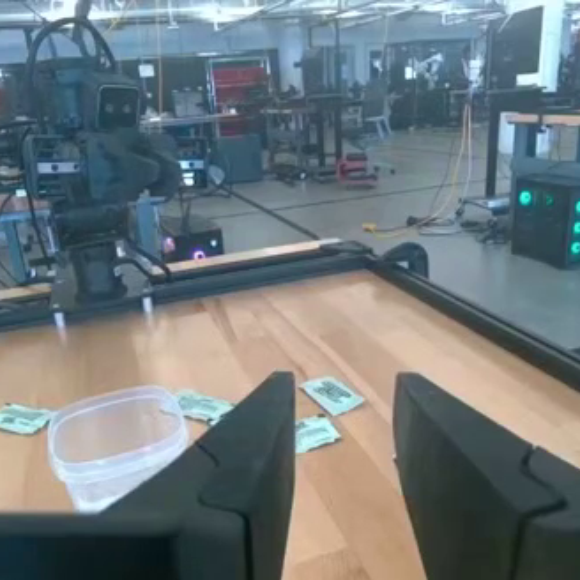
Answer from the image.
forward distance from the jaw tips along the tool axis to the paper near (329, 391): 35 centimeters
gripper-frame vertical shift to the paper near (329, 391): 18 centimeters down
